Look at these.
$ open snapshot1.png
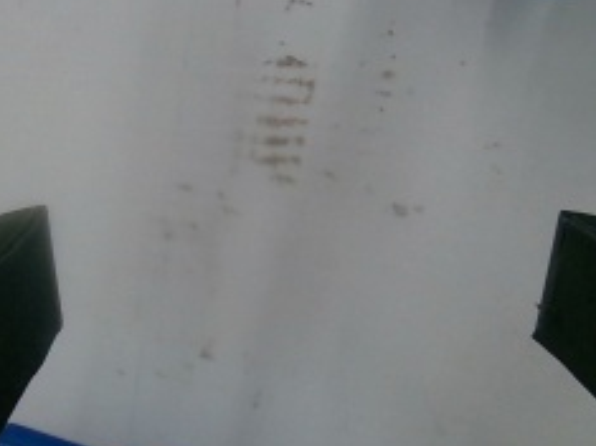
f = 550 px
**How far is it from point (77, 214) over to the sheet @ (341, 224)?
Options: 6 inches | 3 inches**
6 inches

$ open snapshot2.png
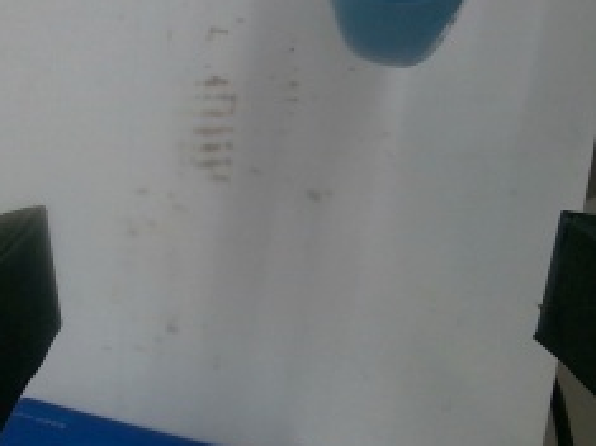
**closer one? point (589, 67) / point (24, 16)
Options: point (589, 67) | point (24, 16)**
point (589, 67)

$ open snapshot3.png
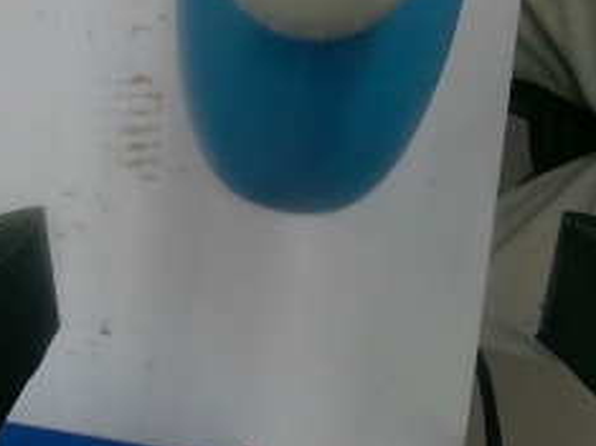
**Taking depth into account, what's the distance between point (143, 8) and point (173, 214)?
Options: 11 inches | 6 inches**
6 inches

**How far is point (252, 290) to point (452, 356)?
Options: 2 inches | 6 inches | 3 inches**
6 inches

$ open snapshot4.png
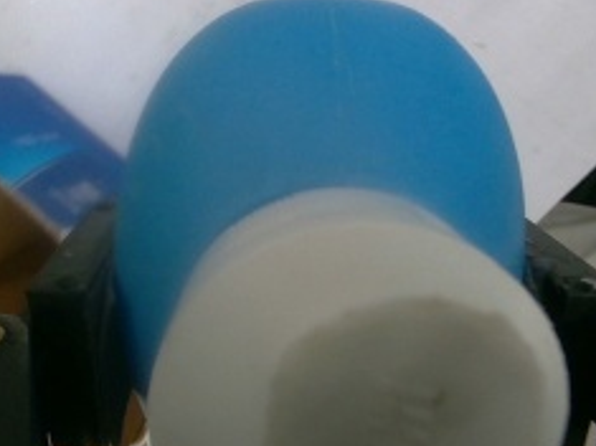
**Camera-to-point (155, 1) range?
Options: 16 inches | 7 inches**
16 inches

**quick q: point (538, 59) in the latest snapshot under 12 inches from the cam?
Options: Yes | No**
No

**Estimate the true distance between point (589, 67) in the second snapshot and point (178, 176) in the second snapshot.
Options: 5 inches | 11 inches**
11 inches

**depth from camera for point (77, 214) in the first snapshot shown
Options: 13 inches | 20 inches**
13 inches

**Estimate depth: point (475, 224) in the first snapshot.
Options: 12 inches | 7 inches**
12 inches

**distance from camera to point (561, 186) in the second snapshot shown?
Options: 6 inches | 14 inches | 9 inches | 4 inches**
14 inches

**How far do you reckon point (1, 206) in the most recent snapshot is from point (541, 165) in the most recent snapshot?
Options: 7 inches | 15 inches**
15 inches

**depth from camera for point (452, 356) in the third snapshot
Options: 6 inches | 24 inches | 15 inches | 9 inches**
15 inches

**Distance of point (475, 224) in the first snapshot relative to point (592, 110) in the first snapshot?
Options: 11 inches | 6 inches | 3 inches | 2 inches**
3 inches

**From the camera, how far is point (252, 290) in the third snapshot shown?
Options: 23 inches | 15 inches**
15 inches

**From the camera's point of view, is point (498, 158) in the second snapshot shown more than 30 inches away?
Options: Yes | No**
No

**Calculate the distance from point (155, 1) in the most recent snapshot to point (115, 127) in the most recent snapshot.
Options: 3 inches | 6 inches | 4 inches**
4 inches

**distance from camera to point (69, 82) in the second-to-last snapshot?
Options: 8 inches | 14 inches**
14 inches

